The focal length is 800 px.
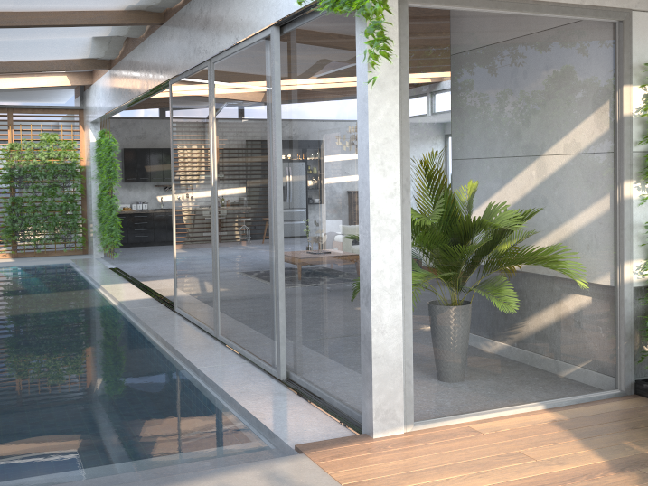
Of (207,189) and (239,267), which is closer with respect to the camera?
(239,267)

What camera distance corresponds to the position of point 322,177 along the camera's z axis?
554cm

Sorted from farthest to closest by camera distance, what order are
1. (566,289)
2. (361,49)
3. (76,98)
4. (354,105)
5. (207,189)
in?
(76,98) > (207,189) > (566,289) > (354,105) > (361,49)

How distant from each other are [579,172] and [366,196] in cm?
160

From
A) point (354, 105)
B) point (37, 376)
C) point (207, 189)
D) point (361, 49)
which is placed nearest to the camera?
point (361, 49)

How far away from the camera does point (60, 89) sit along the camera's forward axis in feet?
54.7

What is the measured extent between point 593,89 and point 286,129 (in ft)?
7.42

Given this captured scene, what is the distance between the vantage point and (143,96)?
1107cm

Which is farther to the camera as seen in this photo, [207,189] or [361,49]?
[207,189]

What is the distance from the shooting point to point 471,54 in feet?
16.2

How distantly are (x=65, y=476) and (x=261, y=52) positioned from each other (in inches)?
136

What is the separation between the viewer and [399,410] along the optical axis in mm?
4838

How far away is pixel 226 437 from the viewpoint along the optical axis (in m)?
5.14

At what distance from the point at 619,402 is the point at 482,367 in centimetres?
105

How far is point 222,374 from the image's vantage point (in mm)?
6517

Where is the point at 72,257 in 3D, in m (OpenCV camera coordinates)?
(-5.14, 0.30, 16.51)

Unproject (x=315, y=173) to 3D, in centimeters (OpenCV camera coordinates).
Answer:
(-6, -49, 564)

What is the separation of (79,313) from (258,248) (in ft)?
14.0

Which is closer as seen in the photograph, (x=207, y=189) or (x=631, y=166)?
(x=631, y=166)

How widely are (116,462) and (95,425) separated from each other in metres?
0.78

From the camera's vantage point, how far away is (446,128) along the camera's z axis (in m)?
4.90

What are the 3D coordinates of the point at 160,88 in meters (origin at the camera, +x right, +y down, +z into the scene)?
(-2.08, -1.97, 10.15)

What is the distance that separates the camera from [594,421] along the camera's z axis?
197 inches
